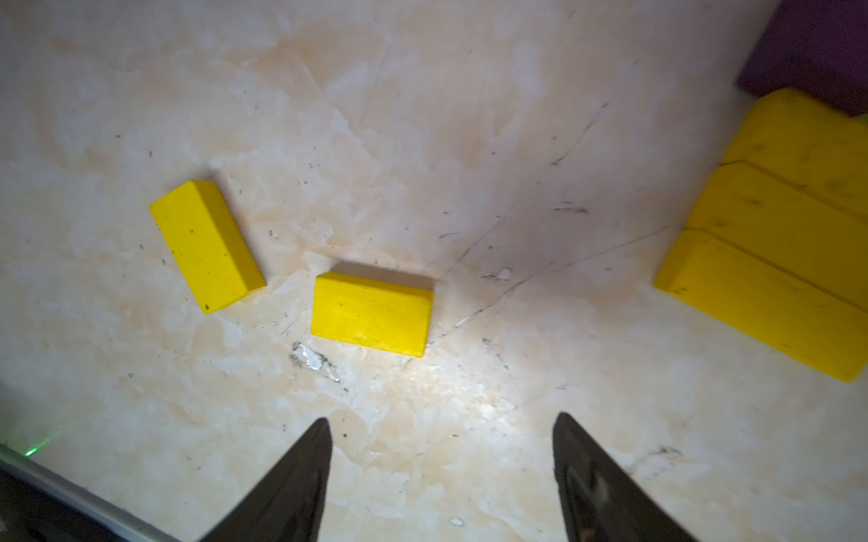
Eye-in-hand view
* **tip-to-shorter yellow block located at (x=721, y=281) offset:** 13.3 cm to the right; 2.0 cm up; 6.3 cm forward
